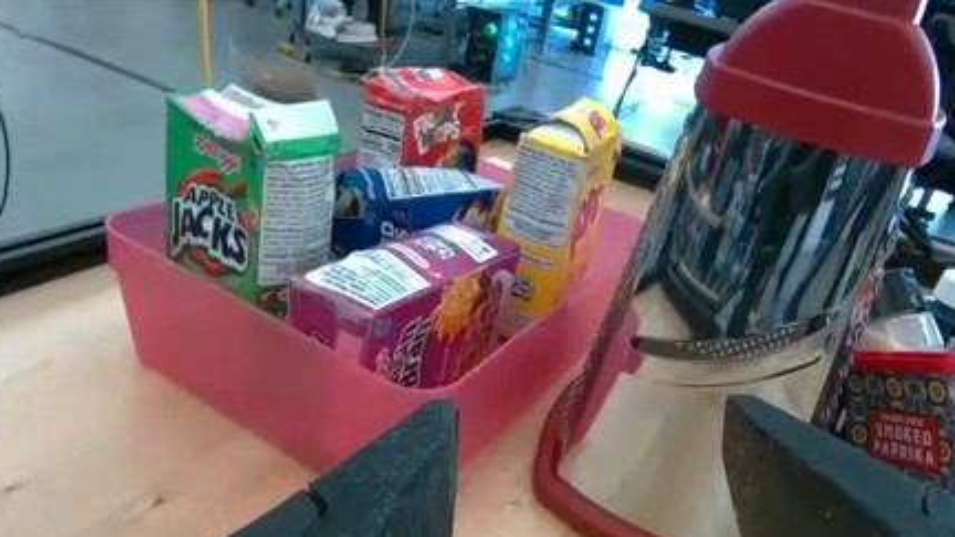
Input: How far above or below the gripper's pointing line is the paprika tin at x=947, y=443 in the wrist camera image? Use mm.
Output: 84 millimeters down
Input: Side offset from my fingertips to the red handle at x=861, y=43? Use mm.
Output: 91 millimeters to the right
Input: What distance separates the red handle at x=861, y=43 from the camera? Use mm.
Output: 211 millimeters
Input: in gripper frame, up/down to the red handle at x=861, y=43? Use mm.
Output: 54 millimeters up
